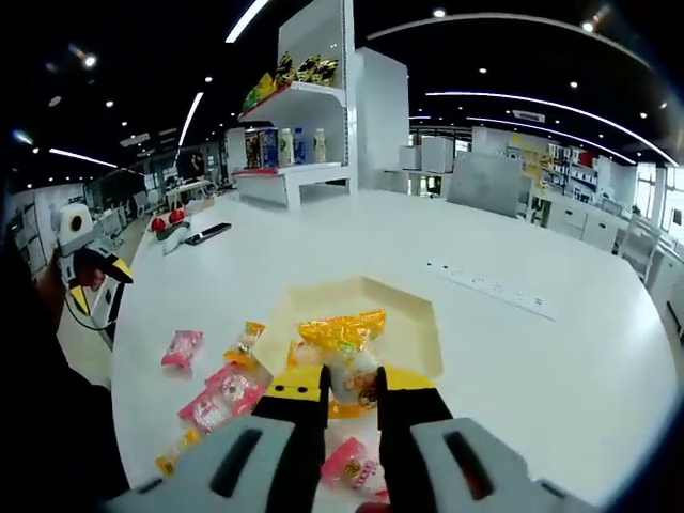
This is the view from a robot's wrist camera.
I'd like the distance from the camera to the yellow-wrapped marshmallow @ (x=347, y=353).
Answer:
It's 10.2 cm away.
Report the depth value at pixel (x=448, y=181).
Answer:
It's 210.6 cm away.
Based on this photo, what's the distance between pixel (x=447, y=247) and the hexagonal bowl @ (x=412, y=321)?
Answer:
Looks like 28.7 cm.
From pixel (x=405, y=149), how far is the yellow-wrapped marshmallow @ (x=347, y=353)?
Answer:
approx 270.1 cm
